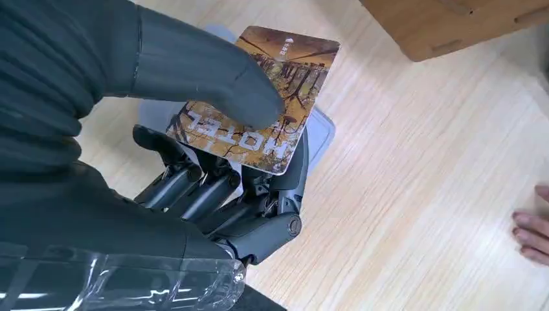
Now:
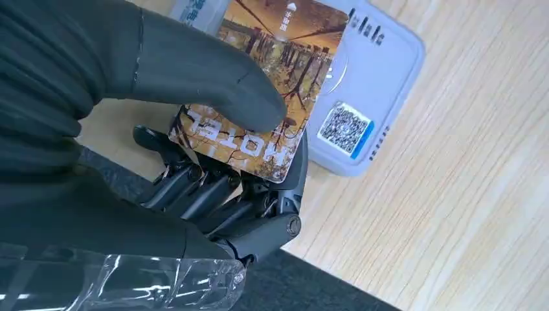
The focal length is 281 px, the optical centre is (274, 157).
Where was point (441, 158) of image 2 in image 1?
[341, 201]
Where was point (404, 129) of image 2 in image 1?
[315, 177]
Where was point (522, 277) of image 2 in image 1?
[397, 297]
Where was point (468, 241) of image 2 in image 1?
[359, 267]
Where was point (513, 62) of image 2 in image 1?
[392, 137]
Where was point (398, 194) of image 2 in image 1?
[308, 226]
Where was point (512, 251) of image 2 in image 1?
[391, 276]
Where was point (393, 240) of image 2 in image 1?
[302, 263]
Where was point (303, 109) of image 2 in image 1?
moved
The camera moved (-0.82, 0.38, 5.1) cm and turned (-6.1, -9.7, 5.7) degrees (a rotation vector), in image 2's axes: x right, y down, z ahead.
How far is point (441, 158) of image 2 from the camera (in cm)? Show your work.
Same point in image 1: (341, 201)
Lens distortion: small
Corrected for the turn = (341, 201) rotated by (6.1, 9.7, -5.7) degrees = (396, 163)
Disparity in x = 396 - 441 = -45 px
Pixels from centre = 396 - 274 = 122 px
Depth = (focal length * move right - pixels from centre * move ahead) / disparity = (281 * (-0.82) - 122 * 5.1) / (-45) = (-230.42 - 622.2) / (-45) = -852.62 / (-45) = 18.9 cm
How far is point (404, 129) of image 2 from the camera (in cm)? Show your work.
Same point in image 1: (315, 177)
Lens distortion: small
Corrected for the turn = (315, 177) rotated by (6.1, 9.7, -5.7) degrees = (366, 140)
Disparity in x = 366 - 404 = -38 px
Pixels from centre = 366 - 274 = 92 px
Depth = (focal length * move right - pixels from centre * move ahead) / disparity = (281 * (-0.82) - 92 * 5.1) / (-38) = (-230.42 - 469.2) / (-38) = -699.62 / (-38) = 18.4 cm
